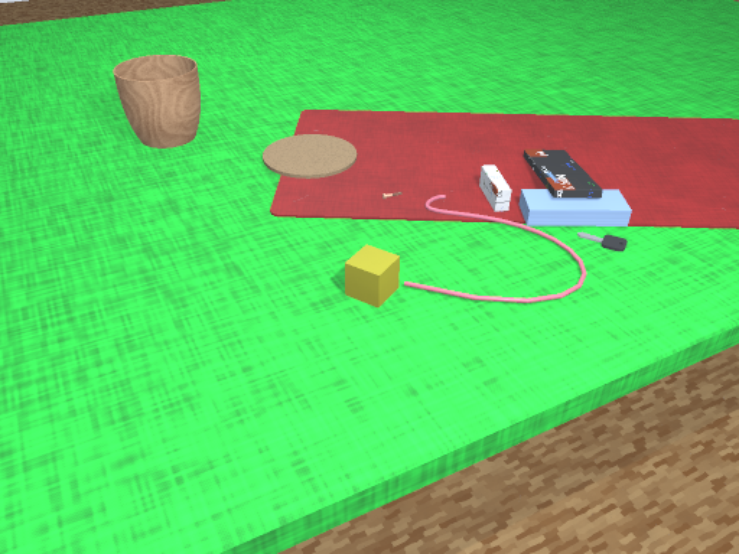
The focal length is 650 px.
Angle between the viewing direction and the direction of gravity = 54 deg
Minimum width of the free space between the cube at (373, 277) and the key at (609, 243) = 7.3 inches
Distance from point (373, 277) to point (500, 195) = 7.4 inches
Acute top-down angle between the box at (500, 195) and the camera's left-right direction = 82 deg
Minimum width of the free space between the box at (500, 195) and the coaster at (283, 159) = 5.5 inches
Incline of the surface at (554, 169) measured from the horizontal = 9 deg
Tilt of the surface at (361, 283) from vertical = 0 deg
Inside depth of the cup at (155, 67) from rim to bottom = 3.0 inches
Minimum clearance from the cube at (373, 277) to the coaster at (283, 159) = 7.0 inches
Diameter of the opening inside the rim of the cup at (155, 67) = 3.4 inches
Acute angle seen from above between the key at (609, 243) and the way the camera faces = 62 deg
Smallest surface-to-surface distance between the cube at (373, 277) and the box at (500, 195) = 6.0 inches
